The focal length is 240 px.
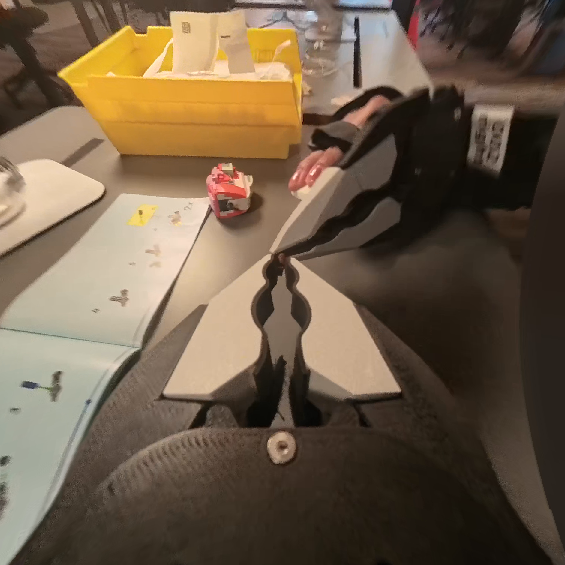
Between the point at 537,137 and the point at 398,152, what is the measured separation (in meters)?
0.07

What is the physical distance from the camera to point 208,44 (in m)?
0.35

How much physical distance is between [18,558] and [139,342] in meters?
0.12

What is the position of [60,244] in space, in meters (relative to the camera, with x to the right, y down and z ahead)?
(-0.241, -0.041, 0.266)

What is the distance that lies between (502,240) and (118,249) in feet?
1.39

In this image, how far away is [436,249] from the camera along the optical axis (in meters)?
0.26

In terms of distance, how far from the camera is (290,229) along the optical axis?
15.0 centimetres

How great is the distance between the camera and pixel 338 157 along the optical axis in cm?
16.0

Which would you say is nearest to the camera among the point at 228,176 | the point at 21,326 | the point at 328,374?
the point at 328,374

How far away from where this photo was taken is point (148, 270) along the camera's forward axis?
24.3 cm

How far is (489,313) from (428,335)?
65mm

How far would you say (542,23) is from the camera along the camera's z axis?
275.9 centimetres

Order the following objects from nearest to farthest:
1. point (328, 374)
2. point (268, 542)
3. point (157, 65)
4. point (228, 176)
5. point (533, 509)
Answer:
1. point (268, 542)
2. point (328, 374)
3. point (533, 509)
4. point (228, 176)
5. point (157, 65)

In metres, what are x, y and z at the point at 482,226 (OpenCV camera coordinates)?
(0.236, -0.067, 0.284)

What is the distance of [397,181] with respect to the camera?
17.7 cm

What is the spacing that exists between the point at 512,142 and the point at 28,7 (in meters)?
3.39

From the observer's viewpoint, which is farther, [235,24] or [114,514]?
[235,24]

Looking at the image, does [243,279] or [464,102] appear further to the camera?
[464,102]

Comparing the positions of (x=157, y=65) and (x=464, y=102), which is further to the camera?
(x=157, y=65)

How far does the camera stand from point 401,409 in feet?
0.20

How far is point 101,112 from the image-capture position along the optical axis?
0.32 m

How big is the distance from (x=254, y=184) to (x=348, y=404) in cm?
32.2

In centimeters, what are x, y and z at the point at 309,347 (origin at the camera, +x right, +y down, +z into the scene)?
(0.9, 2.1, 7.8)
